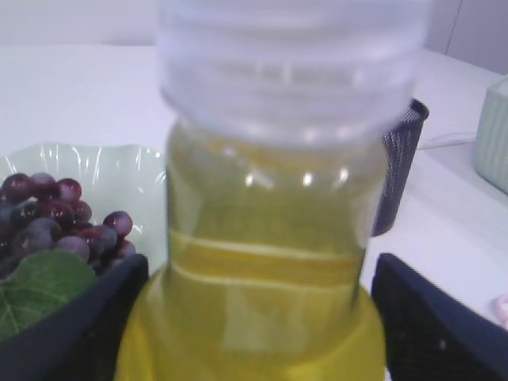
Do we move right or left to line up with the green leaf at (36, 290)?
From what I can see, left.
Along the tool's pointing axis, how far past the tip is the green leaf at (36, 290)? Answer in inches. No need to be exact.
That'd be 2 inches.
